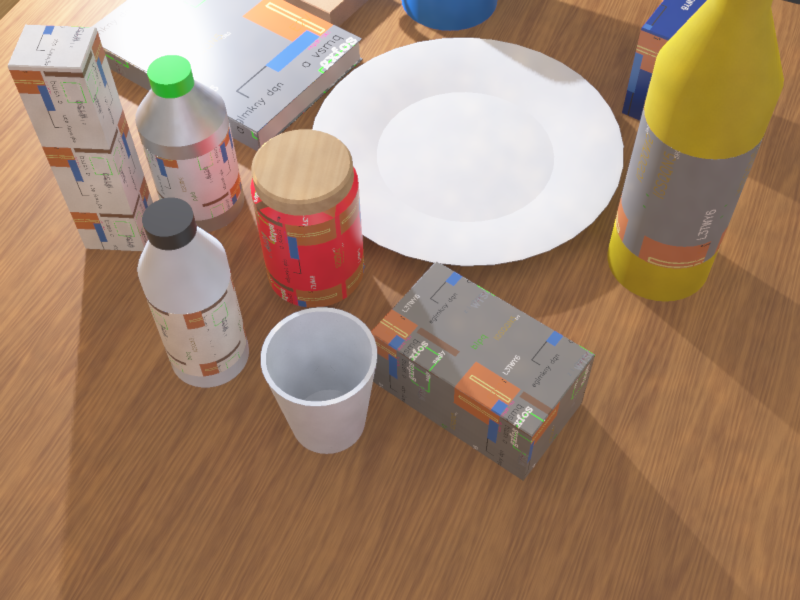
In this photo, of the plate located at (474, 150) and the box located at (83, 132), the one closer to the camera is the box.
The camera sees the bottle located at (191, 296) at a depth of 613 mm.
From the lens, the jar located at (308, 217) is about 653 mm away.
